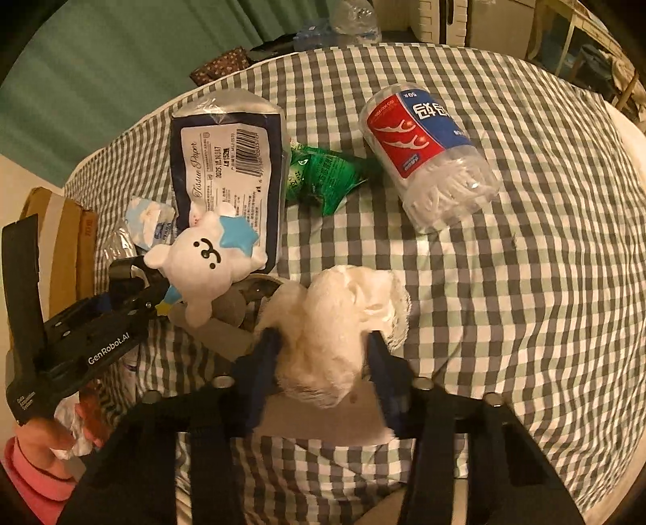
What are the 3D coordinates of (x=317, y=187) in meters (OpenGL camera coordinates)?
(-0.003, 0.051, -0.149)

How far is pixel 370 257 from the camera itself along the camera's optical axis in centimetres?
15.7

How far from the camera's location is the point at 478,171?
0.103 meters

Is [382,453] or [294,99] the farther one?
[294,99]

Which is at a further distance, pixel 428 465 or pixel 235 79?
pixel 235 79

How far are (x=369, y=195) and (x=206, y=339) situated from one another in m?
0.144

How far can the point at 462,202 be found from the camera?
11.2cm

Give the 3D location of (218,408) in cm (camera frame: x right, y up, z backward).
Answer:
(-3.2, -4.3, -6.4)

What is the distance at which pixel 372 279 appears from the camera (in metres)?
0.114

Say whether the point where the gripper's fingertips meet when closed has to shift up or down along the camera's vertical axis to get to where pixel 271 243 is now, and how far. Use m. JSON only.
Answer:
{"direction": "up", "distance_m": 0.053}

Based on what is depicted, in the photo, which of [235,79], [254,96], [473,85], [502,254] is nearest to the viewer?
[254,96]

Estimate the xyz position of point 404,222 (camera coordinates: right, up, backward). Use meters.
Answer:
(0.054, 0.032, -0.155)

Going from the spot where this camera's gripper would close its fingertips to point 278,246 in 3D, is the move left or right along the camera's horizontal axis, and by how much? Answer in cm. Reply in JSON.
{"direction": "left", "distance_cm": 2.9}

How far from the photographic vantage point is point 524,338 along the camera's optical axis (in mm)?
117

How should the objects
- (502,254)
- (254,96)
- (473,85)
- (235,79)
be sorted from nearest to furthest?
(254,96) → (502,254) → (473,85) → (235,79)

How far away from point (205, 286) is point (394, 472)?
0.167 m

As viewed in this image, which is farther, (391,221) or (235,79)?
(235,79)

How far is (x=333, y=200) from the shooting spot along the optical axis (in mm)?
153

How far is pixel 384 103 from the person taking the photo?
114 millimetres

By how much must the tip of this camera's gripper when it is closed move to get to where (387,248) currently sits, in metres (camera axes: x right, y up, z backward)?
(0.040, 0.051, -0.026)

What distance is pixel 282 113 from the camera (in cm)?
10.7

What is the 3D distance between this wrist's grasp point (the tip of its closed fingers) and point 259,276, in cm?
5.4

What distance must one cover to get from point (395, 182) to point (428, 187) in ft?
0.075

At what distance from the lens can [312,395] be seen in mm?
102

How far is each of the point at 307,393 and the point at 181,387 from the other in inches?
5.98

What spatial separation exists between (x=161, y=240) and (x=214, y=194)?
10.5cm

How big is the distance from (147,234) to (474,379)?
0.296 m
